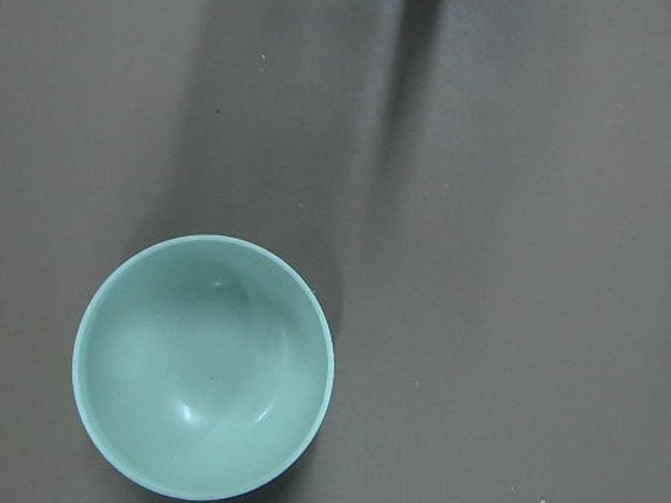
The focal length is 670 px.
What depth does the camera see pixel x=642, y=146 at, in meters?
0.410 m.
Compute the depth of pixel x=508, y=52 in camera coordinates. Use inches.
16.4 in.
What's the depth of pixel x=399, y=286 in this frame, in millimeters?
408 mm.
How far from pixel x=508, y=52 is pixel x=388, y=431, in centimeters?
24.6 cm.
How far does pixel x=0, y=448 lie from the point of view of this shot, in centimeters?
40.4 cm.
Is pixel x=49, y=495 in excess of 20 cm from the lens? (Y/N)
Y.
